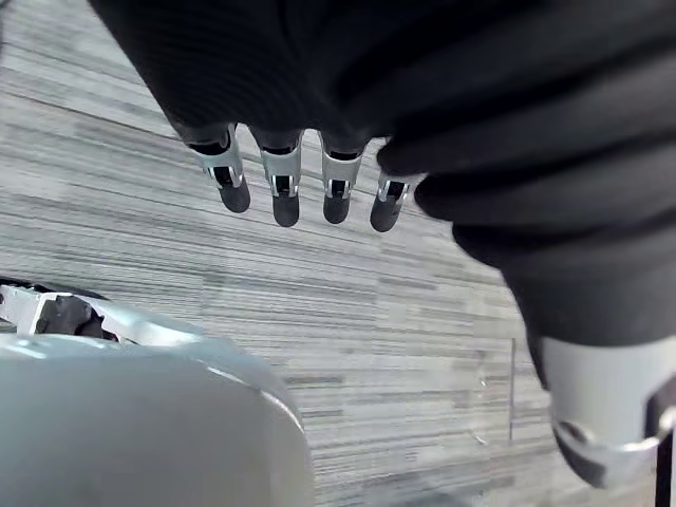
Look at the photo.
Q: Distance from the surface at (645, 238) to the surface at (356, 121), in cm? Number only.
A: 6.8
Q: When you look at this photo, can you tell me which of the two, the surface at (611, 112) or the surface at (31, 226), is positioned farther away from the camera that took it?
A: surface at (31, 226)
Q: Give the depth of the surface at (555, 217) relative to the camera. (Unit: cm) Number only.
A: 7.0
